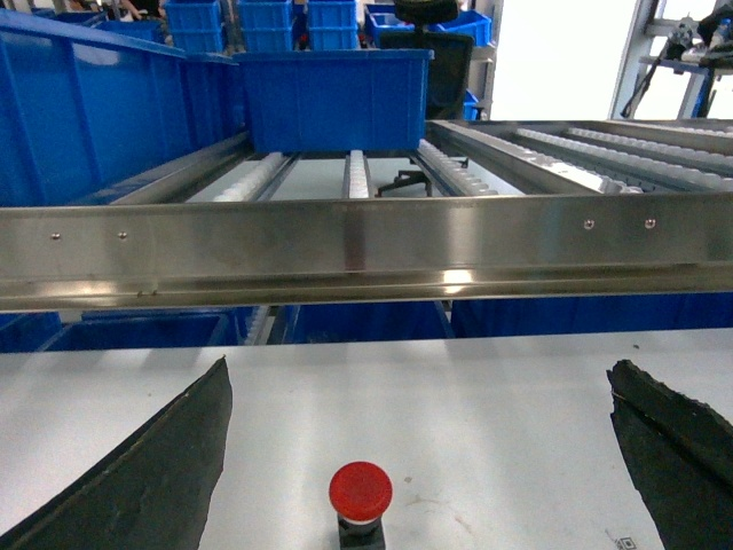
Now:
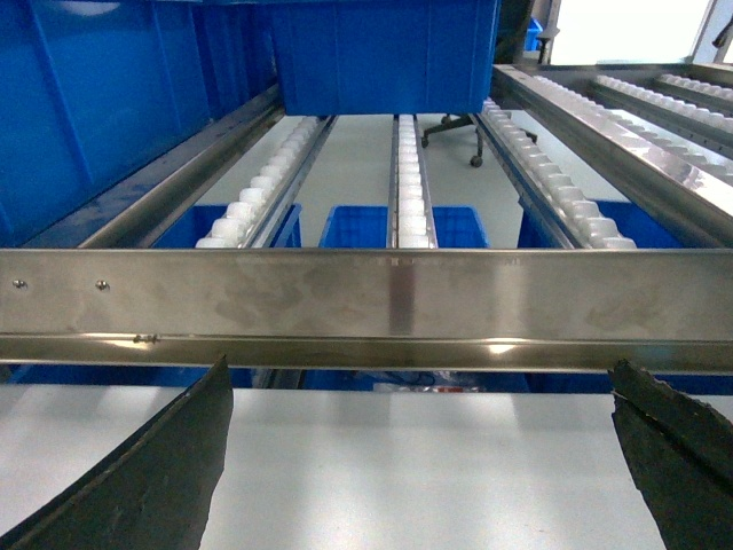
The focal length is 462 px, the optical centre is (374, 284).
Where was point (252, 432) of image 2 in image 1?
[234, 373]
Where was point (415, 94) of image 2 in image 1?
[363, 134]
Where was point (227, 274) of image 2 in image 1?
[220, 222]
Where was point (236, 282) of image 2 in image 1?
[227, 228]
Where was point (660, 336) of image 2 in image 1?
[535, 261]
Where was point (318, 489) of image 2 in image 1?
[290, 405]
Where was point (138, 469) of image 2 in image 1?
on the gripper
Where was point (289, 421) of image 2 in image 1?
[264, 364]
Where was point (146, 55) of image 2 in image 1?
[143, 94]
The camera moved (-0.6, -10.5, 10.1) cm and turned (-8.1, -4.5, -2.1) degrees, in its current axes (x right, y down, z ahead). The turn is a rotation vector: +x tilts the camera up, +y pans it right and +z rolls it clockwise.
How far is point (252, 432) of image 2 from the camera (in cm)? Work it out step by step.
In image 1: (234, 373)
Lens distortion: small
With the camera's turn undone = (234, 373) rotated by (8.1, 4.5, 2.1) degrees = (273, 301)
Shift in y = 301 - 432 = -131 px
Pixels from centre = 301 - 284 = 17 px
Depth = (focal length × move down - pixels from centre × move ahead) / shift = (462 × (-10.5) - 17 × 10.1) / (-131) = (-4851 - 171.7) / (-131) = -5022.7 / (-131) = 38.3 cm
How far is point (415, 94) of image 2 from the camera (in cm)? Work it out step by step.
In image 1: (363, 134)
Lens distortion: small
With the camera's turn undone = (363, 134) rotated by (8.1, 4.5, 2.1) degrees = (407, 58)
Shift in y = 58 - 94 = -36 px
Pixels from centre = 58 - 284 = -226 px
Depth = (focal length × move down - pixels from centre × move ahead) / shift = (462 × (-10.5) - (-226) × 10.1) / (-36) = (-4851 - (-2282.6)) / (-36) = -2568.4 / (-36) = 71.3 cm
